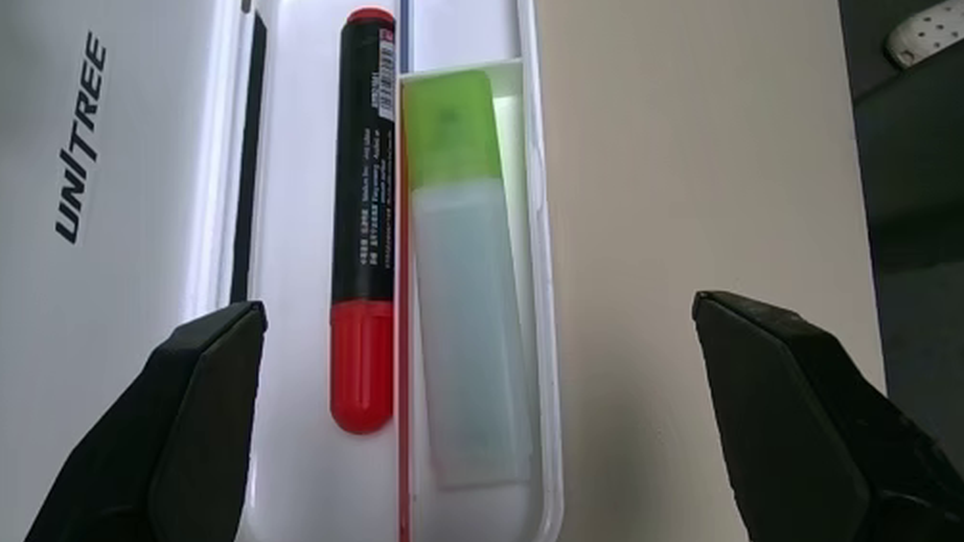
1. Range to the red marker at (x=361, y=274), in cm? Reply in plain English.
In camera coordinates, the red marker at (x=361, y=274) has a depth of 19.6cm.
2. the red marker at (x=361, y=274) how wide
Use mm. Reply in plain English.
A grasp on the red marker at (x=361, y=274) requires a jaw opening of about 16mm.
